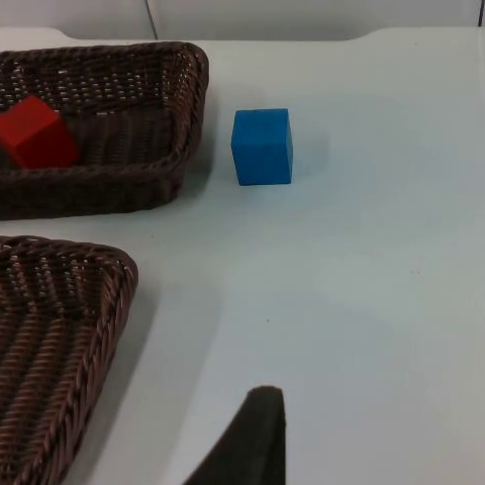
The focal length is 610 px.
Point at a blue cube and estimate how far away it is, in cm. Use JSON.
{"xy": [263, 147], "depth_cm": 53.7}
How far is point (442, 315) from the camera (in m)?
0.466
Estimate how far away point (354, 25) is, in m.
0.751
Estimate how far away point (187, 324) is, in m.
0.475
